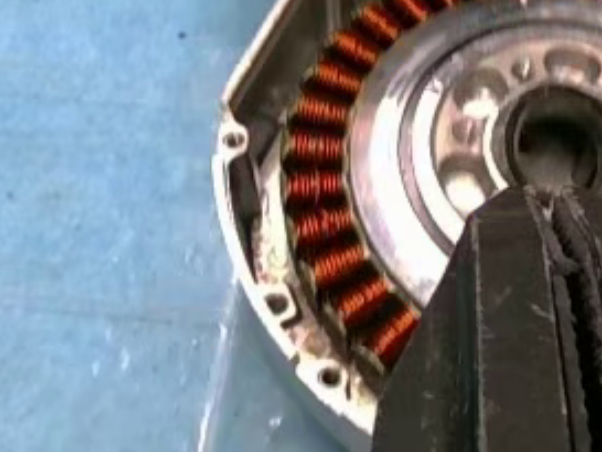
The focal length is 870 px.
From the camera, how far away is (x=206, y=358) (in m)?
0.13

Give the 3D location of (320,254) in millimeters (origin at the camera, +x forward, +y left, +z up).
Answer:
(116, -3, -4)

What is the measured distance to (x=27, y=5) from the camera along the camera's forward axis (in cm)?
16.1

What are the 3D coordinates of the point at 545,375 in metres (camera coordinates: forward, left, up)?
(0.064, -0.018, -0.011)

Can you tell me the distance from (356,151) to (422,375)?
0.180 feet

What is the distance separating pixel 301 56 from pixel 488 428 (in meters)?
0.08

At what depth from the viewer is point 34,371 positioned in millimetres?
134

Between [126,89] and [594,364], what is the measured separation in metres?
0.10

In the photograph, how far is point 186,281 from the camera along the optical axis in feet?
0.45

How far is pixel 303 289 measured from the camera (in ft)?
0.40

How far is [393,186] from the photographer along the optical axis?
0.386 feet

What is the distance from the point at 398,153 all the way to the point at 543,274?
4.8 centimetres

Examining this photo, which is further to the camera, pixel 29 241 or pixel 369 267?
pixel 29 241

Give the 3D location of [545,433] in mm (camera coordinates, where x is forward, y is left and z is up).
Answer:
(60, -17, -14)

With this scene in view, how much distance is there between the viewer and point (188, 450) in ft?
0.42

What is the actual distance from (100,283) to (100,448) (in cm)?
2.4

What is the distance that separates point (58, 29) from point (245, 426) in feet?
0.25

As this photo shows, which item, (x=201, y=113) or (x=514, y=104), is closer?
(x=514, y=104)

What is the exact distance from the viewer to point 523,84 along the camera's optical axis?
0.395 ft

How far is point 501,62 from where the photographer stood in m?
0.12

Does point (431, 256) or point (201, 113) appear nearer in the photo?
point (431, 256)
